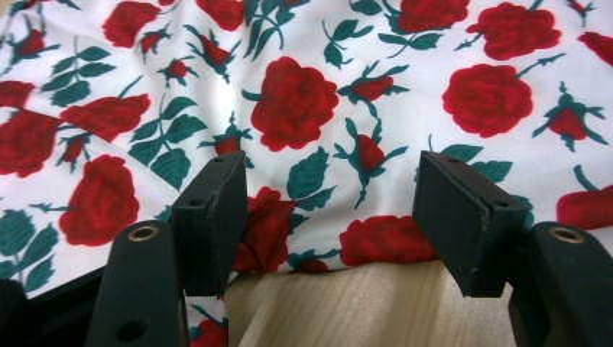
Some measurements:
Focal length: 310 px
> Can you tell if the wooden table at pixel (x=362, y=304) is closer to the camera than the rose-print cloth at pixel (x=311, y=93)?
Yep.
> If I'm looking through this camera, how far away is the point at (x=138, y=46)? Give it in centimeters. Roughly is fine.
16 cm.
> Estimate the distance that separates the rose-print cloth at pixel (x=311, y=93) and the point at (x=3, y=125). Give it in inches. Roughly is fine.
5 in.
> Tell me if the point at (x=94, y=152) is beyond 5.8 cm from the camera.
Yep.
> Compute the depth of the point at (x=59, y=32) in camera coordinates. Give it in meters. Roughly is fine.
0.17 m.
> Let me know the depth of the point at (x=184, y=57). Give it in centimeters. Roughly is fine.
15 cm.
